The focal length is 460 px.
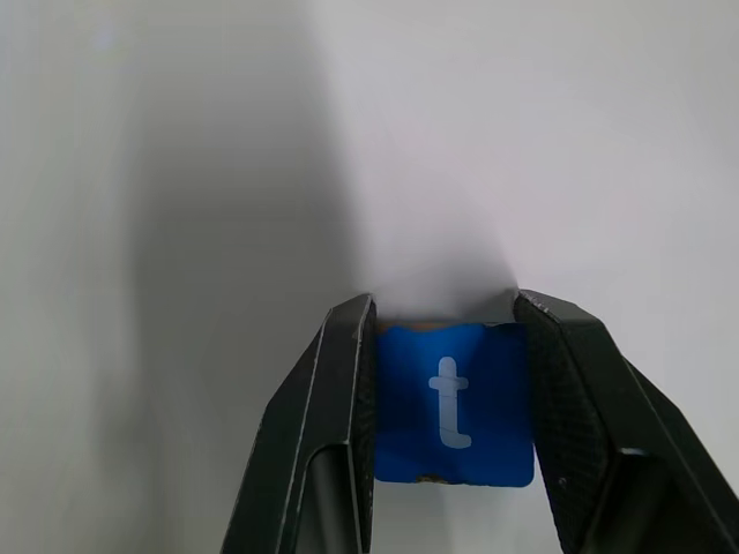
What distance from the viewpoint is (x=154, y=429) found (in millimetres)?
106

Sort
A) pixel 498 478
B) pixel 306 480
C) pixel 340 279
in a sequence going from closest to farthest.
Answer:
pixel 306 480
pixel 498 478
pixel 340 279

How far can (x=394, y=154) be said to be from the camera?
0.116 metres

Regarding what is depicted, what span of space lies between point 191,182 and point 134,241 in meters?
0.020

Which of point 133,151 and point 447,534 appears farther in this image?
point 133,151

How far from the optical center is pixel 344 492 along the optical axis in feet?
0.204

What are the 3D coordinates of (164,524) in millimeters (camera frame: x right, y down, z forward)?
(-45, 56, 102)

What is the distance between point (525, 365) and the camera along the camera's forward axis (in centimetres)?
8.9

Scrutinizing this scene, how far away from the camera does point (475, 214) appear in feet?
0.367

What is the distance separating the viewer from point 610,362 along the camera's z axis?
6.6 centimetres

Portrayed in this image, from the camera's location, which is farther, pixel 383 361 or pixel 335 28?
pixel 335 28

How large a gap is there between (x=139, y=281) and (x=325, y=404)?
0.071m

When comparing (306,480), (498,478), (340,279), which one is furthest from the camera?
(340,279)

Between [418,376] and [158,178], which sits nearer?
[418,376]

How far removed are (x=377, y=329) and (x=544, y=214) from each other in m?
0.051

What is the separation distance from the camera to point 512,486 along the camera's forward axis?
0.284 ft

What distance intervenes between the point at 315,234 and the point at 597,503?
78 millimetres

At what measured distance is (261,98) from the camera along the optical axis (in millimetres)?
119

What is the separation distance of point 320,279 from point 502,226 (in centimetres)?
4.6

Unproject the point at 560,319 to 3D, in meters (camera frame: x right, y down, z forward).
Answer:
(0.033, 0.007, 0.077)

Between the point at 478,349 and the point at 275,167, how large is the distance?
6.6cm

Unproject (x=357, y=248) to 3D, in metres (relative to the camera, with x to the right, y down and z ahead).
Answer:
(-0.002, -0.007, 0.111)

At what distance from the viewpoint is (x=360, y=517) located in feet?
0.220
